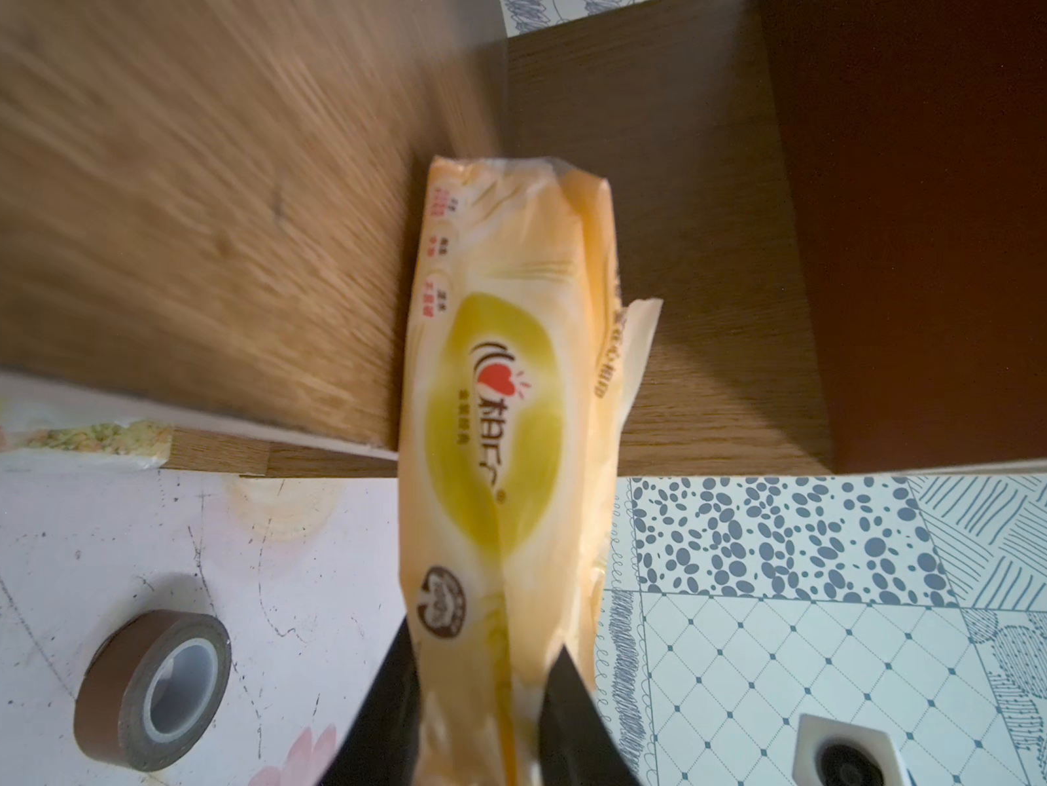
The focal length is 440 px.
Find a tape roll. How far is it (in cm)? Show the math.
Location: (154, 683)
Opposite edges: (87, 671), (219, 704)
Span in the image = √((219 - 87)² + (704 - 671)²) = 136 px
True span ≈ 5.9 cm
Distance from the camera = focal length × true span / span in the image = 440 × 5.9 / 136 = 19.1 cm
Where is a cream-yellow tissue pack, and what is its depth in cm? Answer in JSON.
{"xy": [525, 339], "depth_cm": 8.0}
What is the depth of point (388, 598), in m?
0.448
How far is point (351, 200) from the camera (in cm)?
8.1
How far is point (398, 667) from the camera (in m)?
0.075
